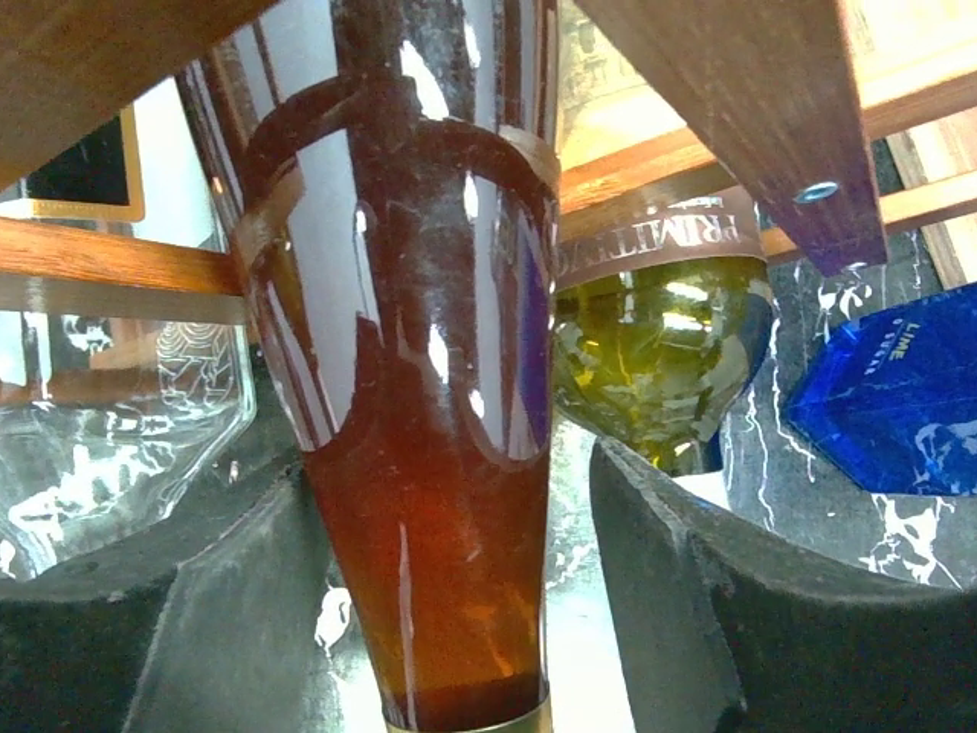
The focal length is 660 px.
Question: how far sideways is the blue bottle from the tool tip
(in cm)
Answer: 16.3 to the right

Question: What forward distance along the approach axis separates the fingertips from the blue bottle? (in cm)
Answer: 5.0

